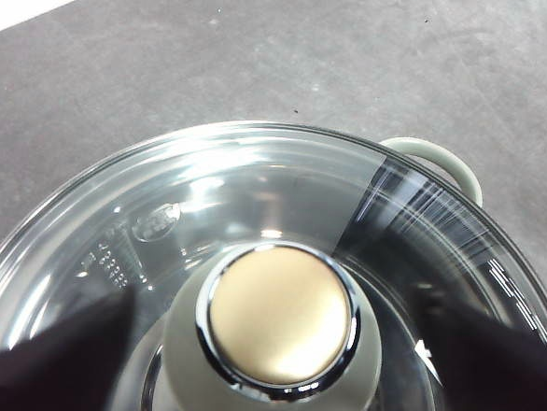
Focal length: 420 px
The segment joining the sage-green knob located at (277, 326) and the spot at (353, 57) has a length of 41.3cm.
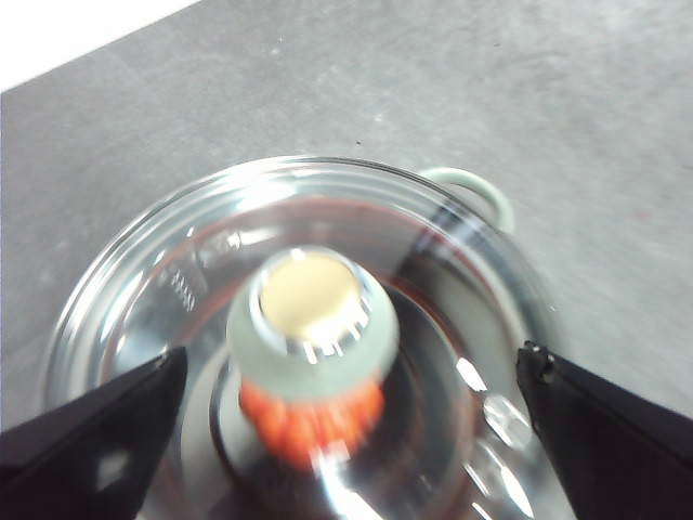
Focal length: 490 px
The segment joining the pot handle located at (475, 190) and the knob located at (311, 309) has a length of 16.3cm.
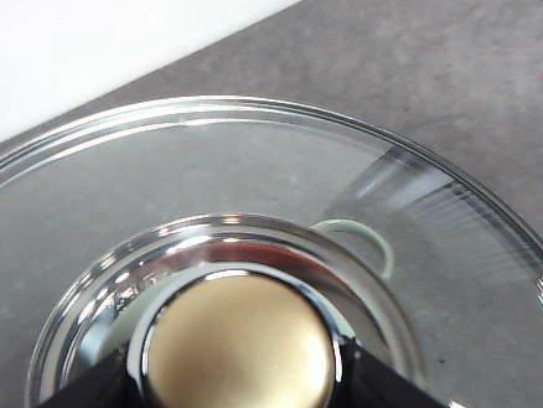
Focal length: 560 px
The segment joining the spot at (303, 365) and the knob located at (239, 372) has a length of 1.2cm.
